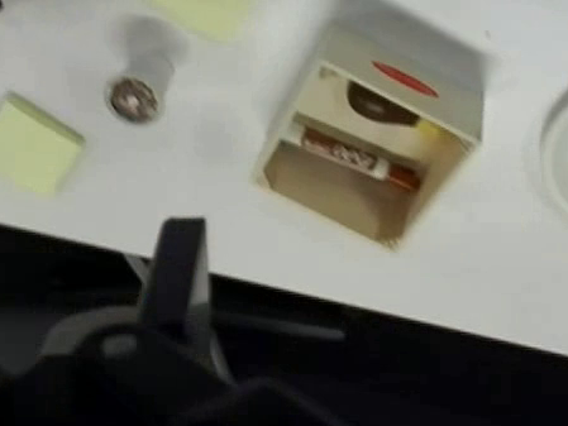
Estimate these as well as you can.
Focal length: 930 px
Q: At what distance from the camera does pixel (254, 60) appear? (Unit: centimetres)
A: 72.1 centimetres
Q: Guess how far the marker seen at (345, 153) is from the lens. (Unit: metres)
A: 0.740 metres
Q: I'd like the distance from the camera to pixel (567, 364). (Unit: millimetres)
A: 1968 millimetres
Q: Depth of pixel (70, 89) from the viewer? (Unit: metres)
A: 0.772 metres
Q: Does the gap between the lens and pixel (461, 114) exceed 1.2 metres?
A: no
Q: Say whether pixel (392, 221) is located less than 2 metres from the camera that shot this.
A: yes
